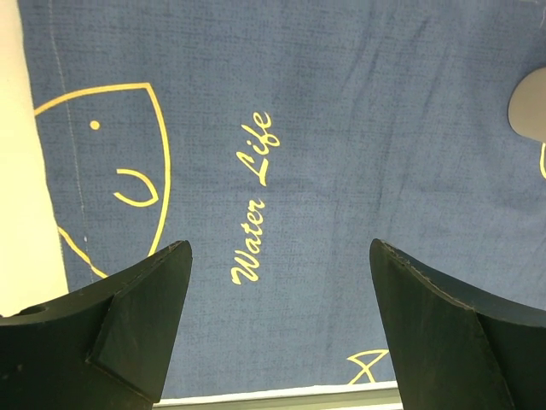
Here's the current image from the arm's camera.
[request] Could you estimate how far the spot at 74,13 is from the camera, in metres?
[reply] 0.214 m
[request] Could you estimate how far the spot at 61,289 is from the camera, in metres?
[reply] 0.287 m
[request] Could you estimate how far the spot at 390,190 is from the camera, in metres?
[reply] 0.304 m
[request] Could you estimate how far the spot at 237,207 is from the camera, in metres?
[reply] 0.286 m
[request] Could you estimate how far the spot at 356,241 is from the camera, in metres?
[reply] 0.316 m
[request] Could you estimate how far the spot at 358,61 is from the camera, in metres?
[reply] 0.257 m
